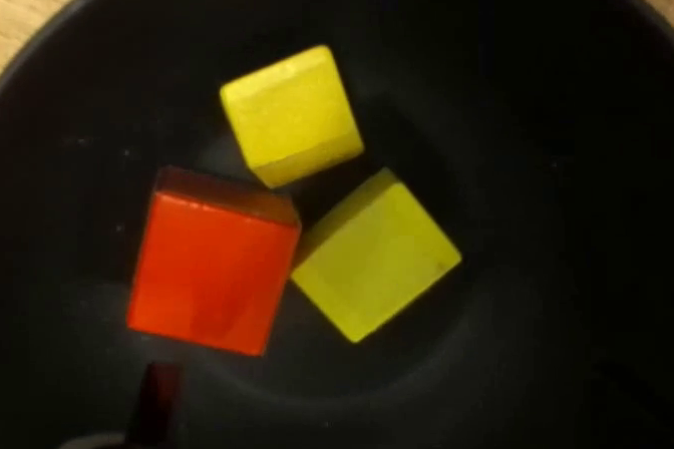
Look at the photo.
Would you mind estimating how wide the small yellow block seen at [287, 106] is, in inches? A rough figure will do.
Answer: 1
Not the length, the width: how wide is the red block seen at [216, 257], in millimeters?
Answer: 36
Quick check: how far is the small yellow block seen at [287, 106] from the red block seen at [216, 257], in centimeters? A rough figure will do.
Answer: 4
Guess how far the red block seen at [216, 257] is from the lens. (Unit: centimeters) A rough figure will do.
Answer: 18
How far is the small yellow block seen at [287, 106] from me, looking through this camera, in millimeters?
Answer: 173
